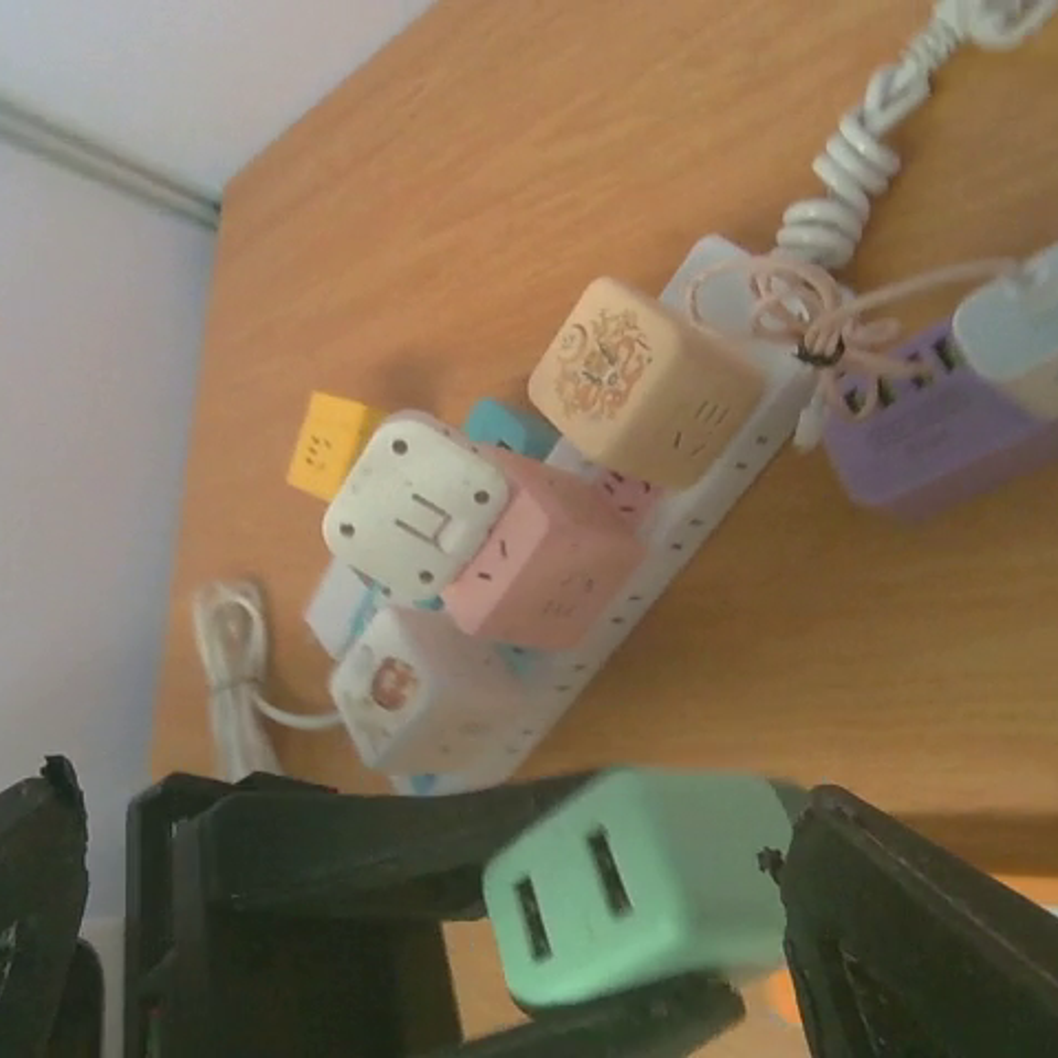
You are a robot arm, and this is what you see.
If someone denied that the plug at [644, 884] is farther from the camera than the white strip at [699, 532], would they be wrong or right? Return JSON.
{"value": "right"}
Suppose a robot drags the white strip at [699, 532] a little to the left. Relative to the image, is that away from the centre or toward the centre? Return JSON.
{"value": "toward the centre"}
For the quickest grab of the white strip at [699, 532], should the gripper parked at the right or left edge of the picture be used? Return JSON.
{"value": "right"}
